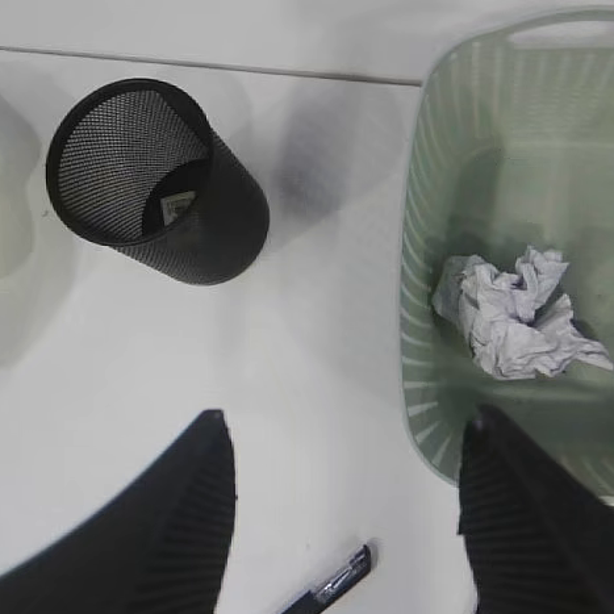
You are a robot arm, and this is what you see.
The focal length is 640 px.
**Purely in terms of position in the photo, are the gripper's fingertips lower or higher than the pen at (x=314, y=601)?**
higher

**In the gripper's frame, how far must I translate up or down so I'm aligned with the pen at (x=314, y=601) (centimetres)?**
22.0 centimetres down

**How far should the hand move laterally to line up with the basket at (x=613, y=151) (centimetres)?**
15.7 centimetres to the right

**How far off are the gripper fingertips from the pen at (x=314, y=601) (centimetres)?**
approximately 26.4 centimetres

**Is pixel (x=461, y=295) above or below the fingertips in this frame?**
above

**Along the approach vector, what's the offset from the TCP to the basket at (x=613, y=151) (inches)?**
approximately 10.2 inches

